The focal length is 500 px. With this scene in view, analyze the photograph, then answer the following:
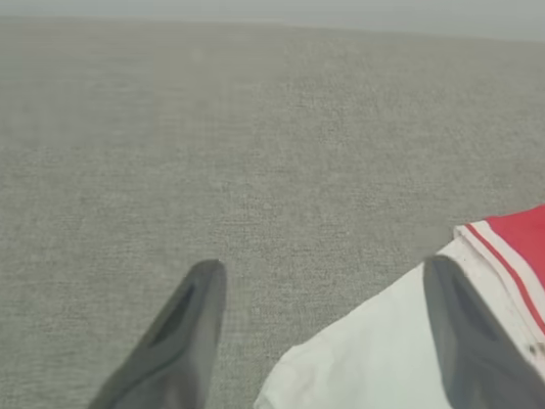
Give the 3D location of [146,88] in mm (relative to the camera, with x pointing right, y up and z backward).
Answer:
(-74, 69, -319)

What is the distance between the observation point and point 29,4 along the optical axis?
54.5 centimetres

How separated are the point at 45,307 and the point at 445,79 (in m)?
0.28

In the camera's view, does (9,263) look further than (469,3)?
No

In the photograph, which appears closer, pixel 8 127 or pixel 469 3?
pixel 8 127

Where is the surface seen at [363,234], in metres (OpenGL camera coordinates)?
(0.043, -0.014, -0.237)

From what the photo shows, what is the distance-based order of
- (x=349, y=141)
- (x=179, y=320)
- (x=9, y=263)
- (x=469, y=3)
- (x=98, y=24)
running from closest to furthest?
(x=179, y=320)
(x=9, y=263)
(x=349, y=141)
(x=98, y=24)
(x=469, y=3)

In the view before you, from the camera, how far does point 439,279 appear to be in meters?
0.09

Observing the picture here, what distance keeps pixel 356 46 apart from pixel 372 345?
248 millimetres

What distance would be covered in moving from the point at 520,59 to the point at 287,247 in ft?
0.89

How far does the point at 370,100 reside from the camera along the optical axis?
31.8cm

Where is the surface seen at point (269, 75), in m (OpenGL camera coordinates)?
(-0.001, 0.083, -0.335)

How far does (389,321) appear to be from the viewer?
0.667ft

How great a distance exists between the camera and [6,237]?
0.23 meters

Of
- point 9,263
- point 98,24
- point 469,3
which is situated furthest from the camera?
point 469,3

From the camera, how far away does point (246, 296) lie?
0.21m

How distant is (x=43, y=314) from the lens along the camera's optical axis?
0.21 meters

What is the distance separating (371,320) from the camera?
0.667 feet

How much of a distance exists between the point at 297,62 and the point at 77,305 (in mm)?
215

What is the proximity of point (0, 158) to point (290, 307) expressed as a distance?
0.545 feet

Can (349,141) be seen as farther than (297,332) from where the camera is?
Yes

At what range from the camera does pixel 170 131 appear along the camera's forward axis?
288 millimetres

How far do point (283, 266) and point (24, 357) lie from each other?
0.10m
